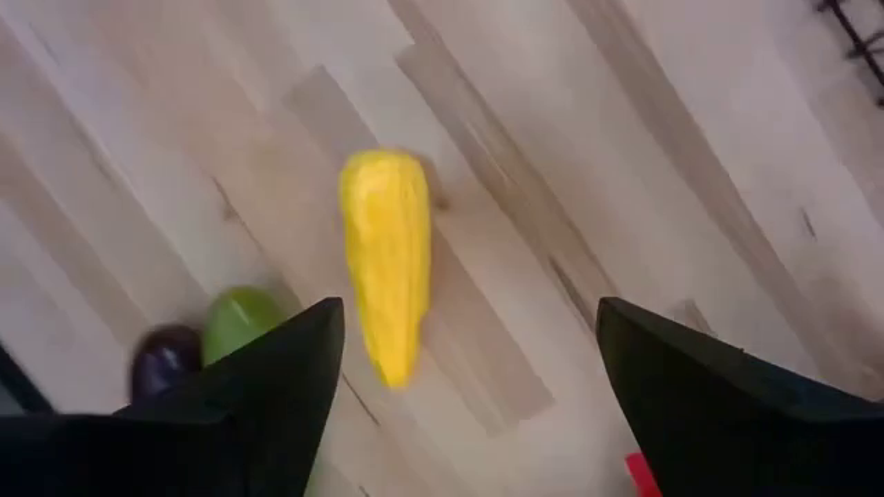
Question: Suppose the wrist-camera picture is spun 180 degrees. Of the dark purple eggplant at pixel (167,359) or the long yellow veggie at pixel (384,199), which ends up closer to the image's bottom?
Answer: The long yellow veggie

Question: If objects in the photo were listed from top to bottom, which of the dark purple eggplant at pixel (167,359) or the long yellow veggie at pixel (384,199) would come earlier?
Answer: The long yellow veggie

Question: Facing the camera, which way do I nudge the dark purple eggplant at pixel (167,359) so it gets nearer the long yellow veggie at pixel (384,199), my right or left?
Answer: Left

Question: After exchanging the two side halves of this picture, would the left half contain the dark purple eggplant at pixel (167,359)?
Answer: No

